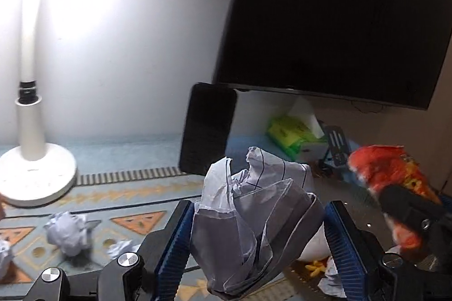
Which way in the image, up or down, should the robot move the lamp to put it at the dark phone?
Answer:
Up.
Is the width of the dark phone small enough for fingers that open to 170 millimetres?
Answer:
Yes.
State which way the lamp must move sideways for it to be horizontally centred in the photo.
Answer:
Right.
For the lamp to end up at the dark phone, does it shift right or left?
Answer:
Right.
